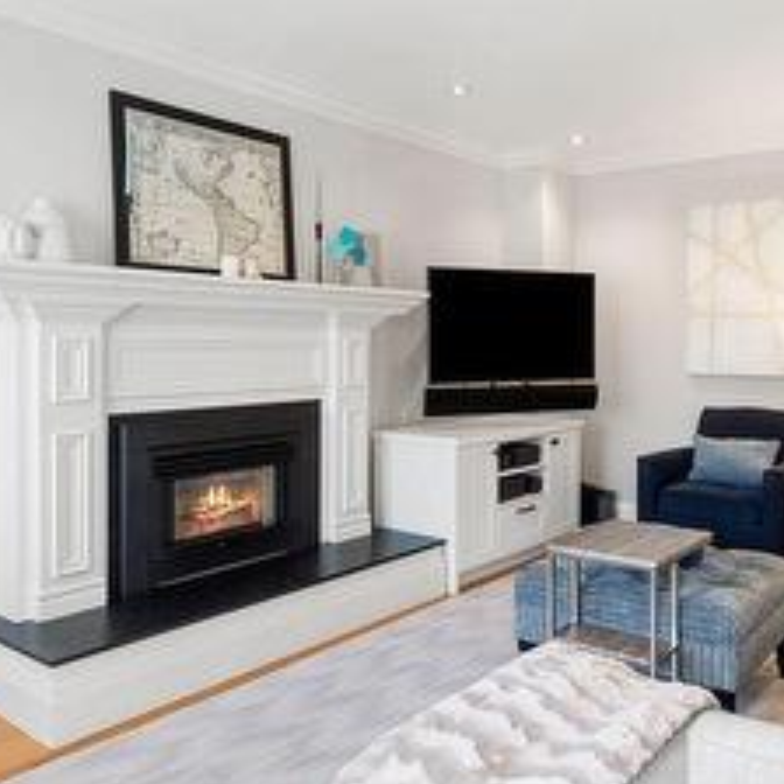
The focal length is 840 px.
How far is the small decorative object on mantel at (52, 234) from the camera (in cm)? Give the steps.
Endpoints: (39, 198), (59, 262)
Real size ≈ 23.8 cm
Apparent size = √((59 - 39)² + (262 - 198)²) = 67 px
Distance from the camera = focal length · real size / apparent size = 840 · 23.8 / 67 = 298.4 cm
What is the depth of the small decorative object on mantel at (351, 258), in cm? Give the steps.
Endpoints: (348, 222), (348, 285)
Real size ≈ 31.8 cm
Apparent size = 285 - 222 = 63 px
Distance from the camera = focal length · real size / apparent size = 840 · 31.8 / 63 = 424.0 cm
